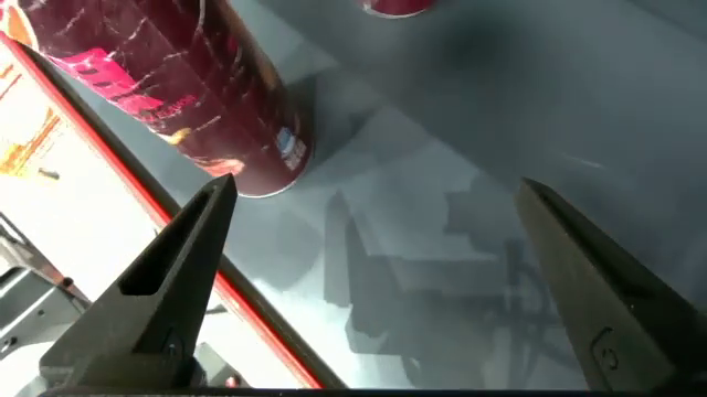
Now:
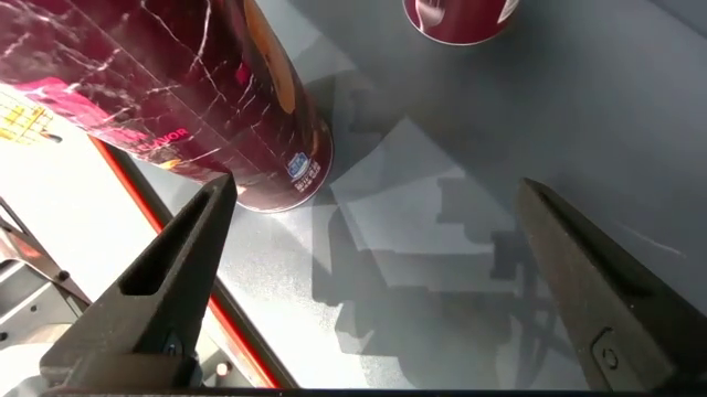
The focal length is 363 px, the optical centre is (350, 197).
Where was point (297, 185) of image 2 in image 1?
[287, 162]
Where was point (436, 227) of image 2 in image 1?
[418, 197]
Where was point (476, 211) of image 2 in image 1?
[453, 179]
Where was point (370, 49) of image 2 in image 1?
[345, 49]
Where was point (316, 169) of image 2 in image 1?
[302, 147]
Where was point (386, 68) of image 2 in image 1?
[361, 64]
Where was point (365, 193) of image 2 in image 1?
[351, 174]
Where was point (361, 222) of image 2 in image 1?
[350, 199]
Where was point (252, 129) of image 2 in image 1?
[243, 98]
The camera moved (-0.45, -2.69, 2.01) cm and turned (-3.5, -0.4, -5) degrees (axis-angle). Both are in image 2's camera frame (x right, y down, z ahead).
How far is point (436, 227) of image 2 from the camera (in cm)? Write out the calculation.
Same point in image 1: (418, 197)
Lens distortion: small
With the camera's turn undone = (418, 197) rotated by (3.5, 0.4, 5) degrees = (421, 181)
Parallax in y = 181 − 227 = -46 px
Pixels from centre = 181 − 197 = -16 px
Depth = (focal length × move down − pixels from centre × move ahead) ÷ parallax = (363 × (-2.69) − (-16) × 2.01) ÷ (-46) = (-976.47 − (-32.16)) ÷ (-46) = -944.31 ÷ (-46) = 20.5 cm
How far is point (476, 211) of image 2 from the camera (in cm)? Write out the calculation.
Same point in image 1: (453, 179)
Lens distortion: small
With the camera's turn undone = (453, 179) rotated by (3.5, 0.4, 5) degrees = (458, 166)
Parallax in y = 166 − 211 = -45 px
Pixels from centre = 166 − 197 = -31 px
Depth = (focal length × move down − pixels from centre × move ahead) ÷ parallax = (363 × (-2.69) − (-31) × 2.01) ÷ (-45) = (-976.47 − (-62.31)) ÷ (-45) = -914.16 ÷ (-45) = 20.3 cm
